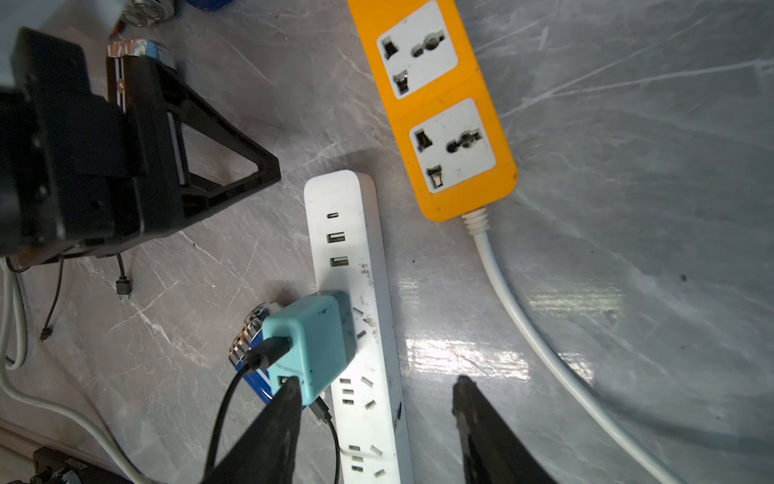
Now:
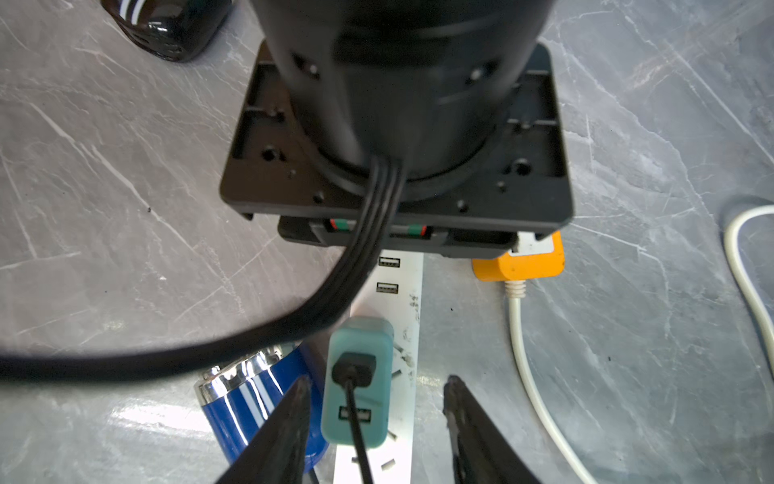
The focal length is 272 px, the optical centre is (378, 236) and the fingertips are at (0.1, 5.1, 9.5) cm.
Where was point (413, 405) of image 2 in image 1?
[383, 359]
